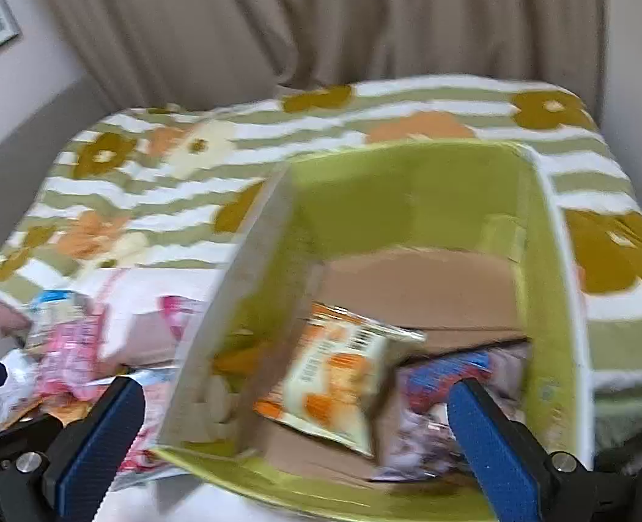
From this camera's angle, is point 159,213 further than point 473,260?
Yes

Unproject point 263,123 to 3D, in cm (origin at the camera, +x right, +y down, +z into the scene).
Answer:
(-18.3, -45.2, 116.0)

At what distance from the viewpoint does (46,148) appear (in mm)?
1223

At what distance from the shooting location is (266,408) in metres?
0.284

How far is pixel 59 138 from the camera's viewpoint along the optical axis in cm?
127.7

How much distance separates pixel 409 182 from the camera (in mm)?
363

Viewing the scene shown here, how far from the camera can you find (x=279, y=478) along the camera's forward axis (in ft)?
0.864

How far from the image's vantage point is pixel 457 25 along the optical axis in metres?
1.032

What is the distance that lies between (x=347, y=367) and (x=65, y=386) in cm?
30.8

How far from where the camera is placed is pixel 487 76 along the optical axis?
3.820 ft

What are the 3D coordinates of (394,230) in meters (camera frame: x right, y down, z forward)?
(0.079, -0.033, 0.397)

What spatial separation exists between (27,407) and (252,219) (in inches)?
15.10

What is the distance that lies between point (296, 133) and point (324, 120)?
0.094 m

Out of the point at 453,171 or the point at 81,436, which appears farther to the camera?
the point at 453,171

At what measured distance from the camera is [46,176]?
1.223m

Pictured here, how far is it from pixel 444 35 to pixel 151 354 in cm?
129.0

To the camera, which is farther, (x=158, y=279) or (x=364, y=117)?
(x=364, y=117)

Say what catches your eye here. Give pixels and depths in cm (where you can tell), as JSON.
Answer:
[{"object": "orange-and-white snack bag", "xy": [335, 379], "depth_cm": 26.7}, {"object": "dark purple snack bag", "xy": [439, 403]}]
